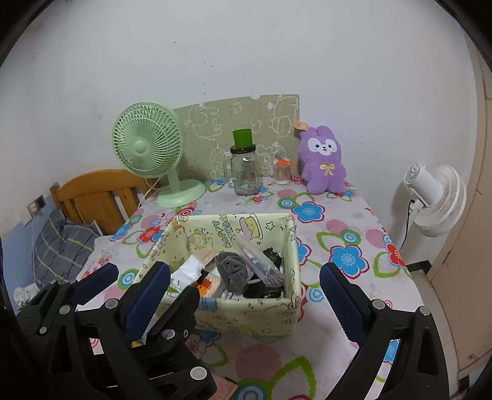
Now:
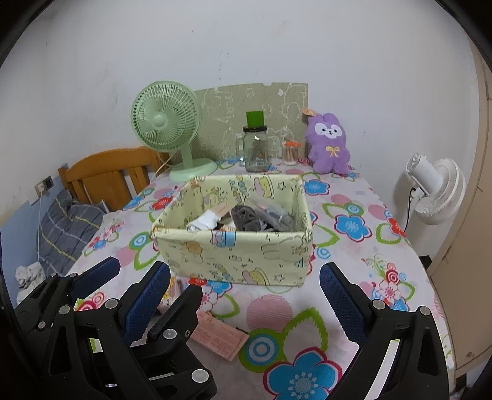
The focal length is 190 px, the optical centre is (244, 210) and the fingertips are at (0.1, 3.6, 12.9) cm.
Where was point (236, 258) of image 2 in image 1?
[220, 318]
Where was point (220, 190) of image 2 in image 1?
[205, 231]
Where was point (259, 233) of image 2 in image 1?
[241, 301]
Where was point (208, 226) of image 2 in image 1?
[191, 278]
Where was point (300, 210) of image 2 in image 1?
[289, 264]
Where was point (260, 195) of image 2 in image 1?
[246, 238]
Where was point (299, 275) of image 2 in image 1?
[287, 329]
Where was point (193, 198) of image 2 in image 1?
[176, 240]
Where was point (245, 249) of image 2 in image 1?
[228, 313]
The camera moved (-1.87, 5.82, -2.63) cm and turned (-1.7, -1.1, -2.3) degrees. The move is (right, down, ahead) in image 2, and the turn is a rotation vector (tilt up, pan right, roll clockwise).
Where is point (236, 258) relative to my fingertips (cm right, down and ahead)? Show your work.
In image 1: (220, 318)
Lens distortion: too large to triangulate
Depth by eye ≈ 21.8 cm
Right of the camera = (x - centre x) * depth / focal length = (236 - 244) * 21.8 / 190 = -0.9 cm
Down from the camera = (y - centre y) * depth / focal length = (258 - 210) * 21.8 / 190 = 5.5 cm
From the fingertips = (right, down, depth) - fingertips = (-0.9, 5.5, 21.8) - (0.1, 3.6, 12.9) = (-1.0, 1.9, 8.9) cm
Would closing now pinch that exact spot? no
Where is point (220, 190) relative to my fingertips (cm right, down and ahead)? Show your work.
In image 1: (205, 231)
Lens distortion: small
Without the rotation = (205, 231) rotated by (1.7, 1.1, 2.3) degrees = (208, 224)
Shift in y = 224 - 190 = 34 px
Pixels from centre = 224 - 210 = 14 px
Depth = (focal length * move down - pixels from centre * move ahead) / shift = (190 * 5.82 - 14 * (-2.63)) / 34 = (1105.8 - (-36.82)) / 34 = 1142.62 / 34 = 33.6 cm
Right of the camera = (x - centre x) * depth / focal length = (220 - 244) * 33.6 / 190 = -4.2 cm
Down from the camera = (y - centre y) * depth / focal length = (190 - 210) * 33.6 / 190 = -3.5 cm
From the fingertips = (right, down, depth) - fingertips = (-4.2, -3.5, 33.6) - (0.1, 3.6, 12.9) = (-4.3, -7.1, 20.7) cm
Would closing now pinch that exact spot? no
